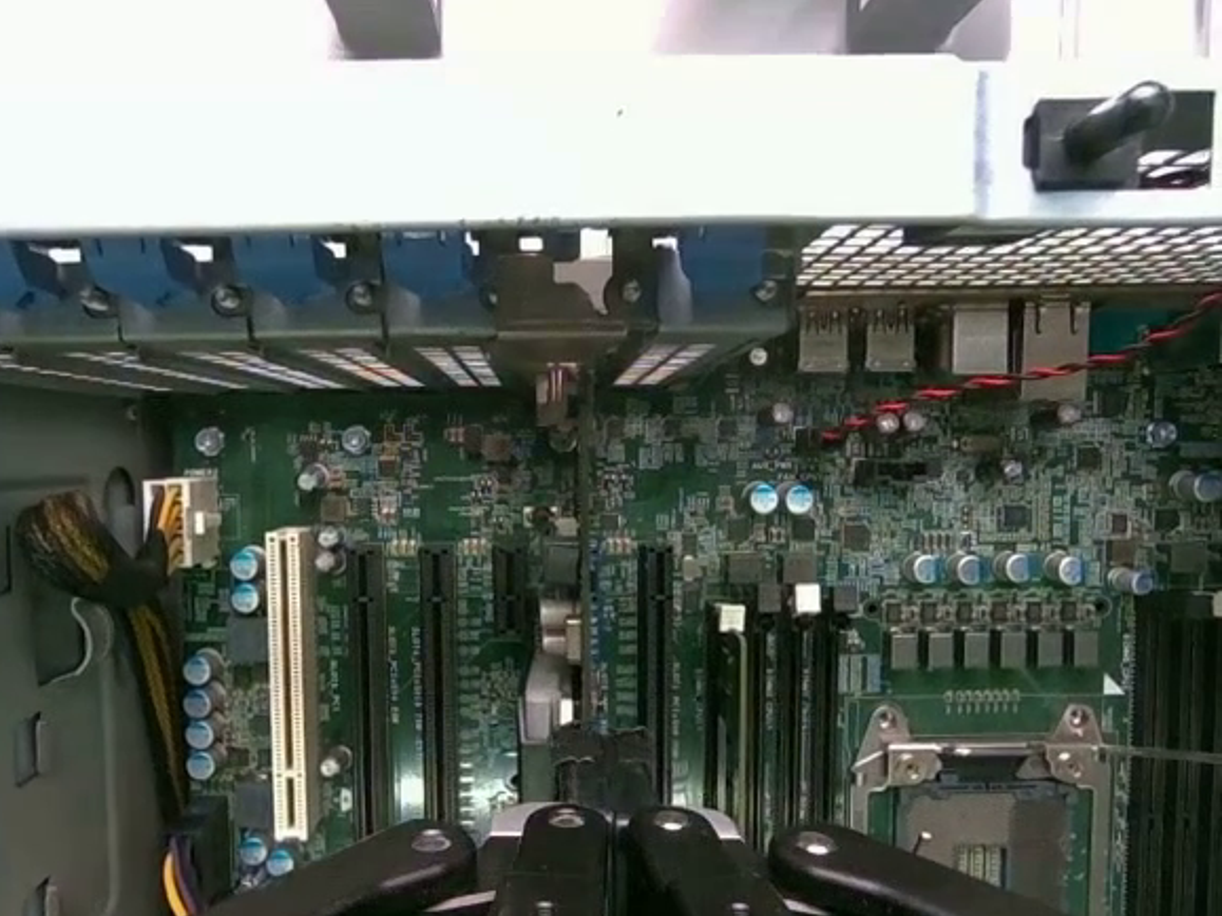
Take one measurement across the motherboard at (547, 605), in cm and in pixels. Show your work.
Real size ≈ 27.6 cm
Opposite edges: (182, 589), (1141, 633)
Apparent size = √((1141 - 182)² + (633 - 589)²) = 960 px
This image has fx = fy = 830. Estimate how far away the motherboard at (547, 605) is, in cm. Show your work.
Distance = focal length × real size / apparent size = 830 × 27.6 / 960 = 23.9 cm
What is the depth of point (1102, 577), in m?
0.236
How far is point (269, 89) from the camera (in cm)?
8.3
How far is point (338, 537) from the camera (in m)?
0.227
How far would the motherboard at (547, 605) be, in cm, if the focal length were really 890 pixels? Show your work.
Distance = focal length × real size / apparent size = 890 × 27.6 / 960 = 25.6 cm
